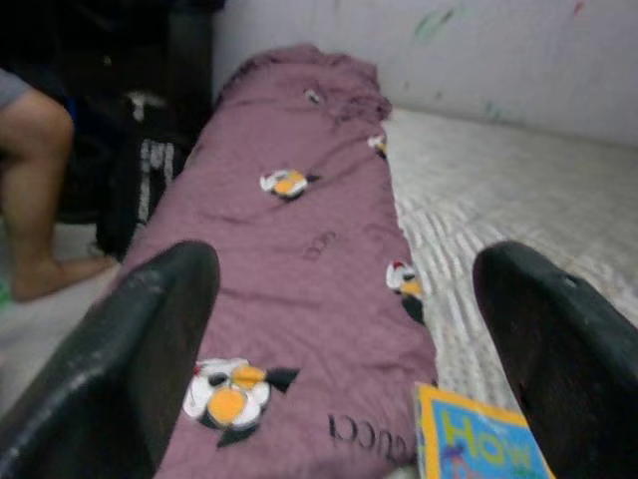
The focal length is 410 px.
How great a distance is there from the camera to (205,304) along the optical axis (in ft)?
0.315

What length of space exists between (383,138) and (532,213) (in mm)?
409

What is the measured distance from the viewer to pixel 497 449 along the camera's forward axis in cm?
44.0

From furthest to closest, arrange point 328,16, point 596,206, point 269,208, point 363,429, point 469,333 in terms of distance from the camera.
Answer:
point 328,16, point 596,206, point 269,208, point 469,333, point 363,429

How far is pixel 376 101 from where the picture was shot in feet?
3.999

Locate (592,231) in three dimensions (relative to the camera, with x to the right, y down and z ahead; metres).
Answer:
(0.604, -0.024, 0.896)

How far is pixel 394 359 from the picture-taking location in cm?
48.8

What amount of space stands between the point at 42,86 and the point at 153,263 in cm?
126.1

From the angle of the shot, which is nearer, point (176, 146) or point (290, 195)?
point (290, 195)

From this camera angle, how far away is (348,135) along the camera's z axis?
103.3cm

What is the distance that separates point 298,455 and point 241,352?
0.142 m

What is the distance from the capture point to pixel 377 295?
0.587 meters

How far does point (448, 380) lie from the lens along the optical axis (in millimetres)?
523

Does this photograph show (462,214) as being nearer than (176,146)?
Yes

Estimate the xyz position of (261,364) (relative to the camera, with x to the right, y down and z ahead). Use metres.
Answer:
(-0.067, 0.138, 0.455)

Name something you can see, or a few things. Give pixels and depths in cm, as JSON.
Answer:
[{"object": "blue book", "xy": [479, 439], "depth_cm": 44.1}, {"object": "purple blanket", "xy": [299, 268], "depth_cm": 61.3}]

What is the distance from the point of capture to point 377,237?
0.711 m

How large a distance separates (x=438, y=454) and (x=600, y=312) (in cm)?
40.3
